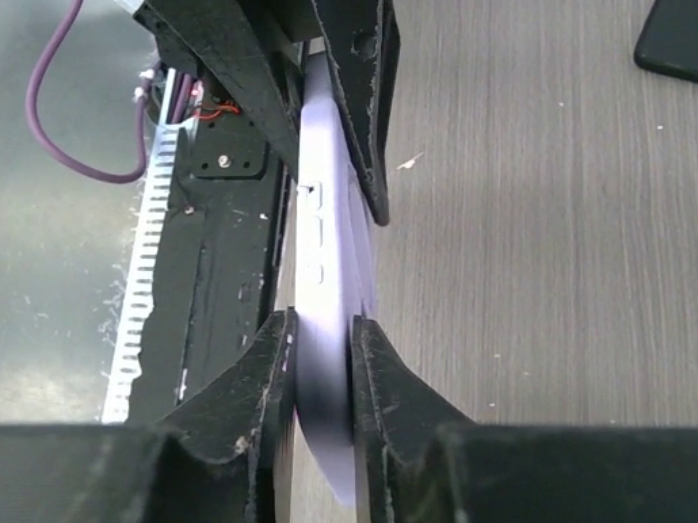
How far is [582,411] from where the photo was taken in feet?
1.31

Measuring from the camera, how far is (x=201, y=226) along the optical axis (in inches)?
19.88

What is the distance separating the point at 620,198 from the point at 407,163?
0.16 m

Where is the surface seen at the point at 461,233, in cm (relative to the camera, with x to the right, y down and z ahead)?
(8.6, -2.1, 45.2)

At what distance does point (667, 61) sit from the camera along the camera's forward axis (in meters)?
0.44

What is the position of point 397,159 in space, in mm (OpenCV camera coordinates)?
(40, -84, 483)

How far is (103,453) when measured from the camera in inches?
1.31

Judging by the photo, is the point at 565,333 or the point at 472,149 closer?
the point at 565,333

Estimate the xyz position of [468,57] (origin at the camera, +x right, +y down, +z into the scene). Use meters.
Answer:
(0.100, -0.171, 0.492)

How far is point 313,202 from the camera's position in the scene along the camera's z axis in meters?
0.16

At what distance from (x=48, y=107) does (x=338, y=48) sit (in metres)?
0.52

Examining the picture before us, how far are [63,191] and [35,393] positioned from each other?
18.9 centimetres

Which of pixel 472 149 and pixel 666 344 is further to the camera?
pixel 472 149

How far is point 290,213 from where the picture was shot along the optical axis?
1.624ft

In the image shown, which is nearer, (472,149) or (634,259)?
(634,259)

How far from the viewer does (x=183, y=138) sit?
1.741 ft

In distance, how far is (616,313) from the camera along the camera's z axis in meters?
0.41

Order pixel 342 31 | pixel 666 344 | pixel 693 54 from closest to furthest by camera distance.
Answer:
pixel 342 31 → pixel 666 344 → pixel 693 54

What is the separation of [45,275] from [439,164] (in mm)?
369

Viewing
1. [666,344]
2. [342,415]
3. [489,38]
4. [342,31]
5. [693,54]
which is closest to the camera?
[342,415]

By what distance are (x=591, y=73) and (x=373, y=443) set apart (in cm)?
46.5

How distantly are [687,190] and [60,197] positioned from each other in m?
0.54

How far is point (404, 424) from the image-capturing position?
0.08 metres
